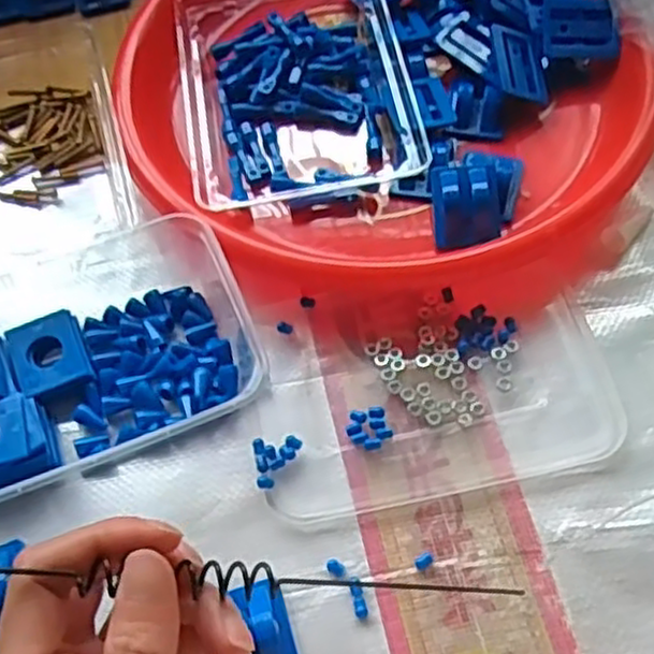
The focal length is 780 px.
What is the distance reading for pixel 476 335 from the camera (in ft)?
1.253

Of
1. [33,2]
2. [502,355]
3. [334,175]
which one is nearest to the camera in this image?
[502,355]

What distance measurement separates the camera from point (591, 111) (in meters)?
0.452

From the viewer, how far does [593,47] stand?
0.462 m

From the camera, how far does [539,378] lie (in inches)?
14.63

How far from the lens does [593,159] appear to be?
42.3cm

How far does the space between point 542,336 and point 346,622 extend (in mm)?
166

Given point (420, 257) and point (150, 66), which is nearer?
point (420, 257)

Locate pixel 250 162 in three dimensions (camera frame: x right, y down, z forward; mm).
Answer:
(-43, -93, 450)

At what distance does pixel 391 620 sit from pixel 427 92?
0.295 metres

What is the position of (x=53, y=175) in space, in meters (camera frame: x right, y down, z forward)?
(-0.162, -0.089, 0.470)

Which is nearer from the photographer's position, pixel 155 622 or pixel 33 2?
pixel 155 622

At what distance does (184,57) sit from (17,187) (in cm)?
12.3

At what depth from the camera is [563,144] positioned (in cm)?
44.6

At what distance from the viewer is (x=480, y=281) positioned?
39.3 cm

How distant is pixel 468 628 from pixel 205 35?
372 mm

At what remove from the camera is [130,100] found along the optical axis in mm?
452

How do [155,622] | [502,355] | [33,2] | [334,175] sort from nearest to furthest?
1. [155,622]
2. [502,355]
3. [334,175]
4. [33,2]

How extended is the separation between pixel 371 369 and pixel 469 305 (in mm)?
59

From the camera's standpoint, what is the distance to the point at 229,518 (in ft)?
1.142

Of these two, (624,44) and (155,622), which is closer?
(155,622)

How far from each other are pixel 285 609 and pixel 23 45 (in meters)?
0.413

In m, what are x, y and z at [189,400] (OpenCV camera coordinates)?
(-0.066, 0.035, 0.373)
